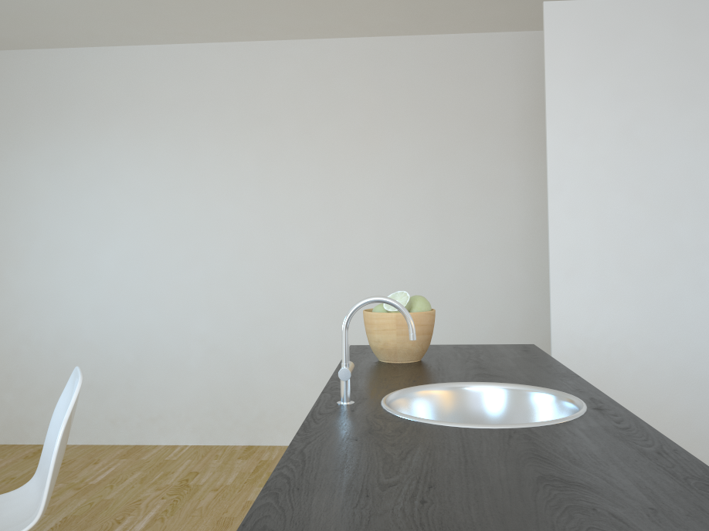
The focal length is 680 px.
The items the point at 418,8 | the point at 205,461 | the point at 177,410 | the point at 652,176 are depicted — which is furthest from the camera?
the point at 177,410

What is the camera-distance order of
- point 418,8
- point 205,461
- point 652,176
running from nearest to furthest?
point 652,176 < point 418,8 < point 205,461

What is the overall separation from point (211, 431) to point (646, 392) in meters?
2.78

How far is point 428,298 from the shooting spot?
449cm

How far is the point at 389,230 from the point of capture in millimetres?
4500

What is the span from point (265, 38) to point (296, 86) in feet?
1.25

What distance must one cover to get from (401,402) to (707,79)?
7.95ft

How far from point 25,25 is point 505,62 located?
305 centimetres

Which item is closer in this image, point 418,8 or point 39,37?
point 418,8

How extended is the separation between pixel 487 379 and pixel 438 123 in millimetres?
3089

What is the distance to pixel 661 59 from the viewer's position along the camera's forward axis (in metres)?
3.04

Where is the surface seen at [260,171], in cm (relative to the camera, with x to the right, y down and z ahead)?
(-63, -63, 456)

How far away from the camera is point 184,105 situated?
4589 mm

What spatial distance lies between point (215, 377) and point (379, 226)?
1.48m

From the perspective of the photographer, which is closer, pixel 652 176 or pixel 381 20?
pixel 652 176

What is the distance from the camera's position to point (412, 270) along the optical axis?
4492 millimetres

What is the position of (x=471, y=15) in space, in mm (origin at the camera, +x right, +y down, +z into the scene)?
(715, -1527, 4105)

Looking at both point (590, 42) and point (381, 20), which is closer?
point (590, 42)

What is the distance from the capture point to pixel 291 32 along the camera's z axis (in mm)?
4380

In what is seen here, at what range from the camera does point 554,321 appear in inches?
122

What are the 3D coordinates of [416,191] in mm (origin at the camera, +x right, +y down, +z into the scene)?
(410, -491, 4482)

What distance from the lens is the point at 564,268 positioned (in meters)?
3.09

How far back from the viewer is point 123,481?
391 centimetres
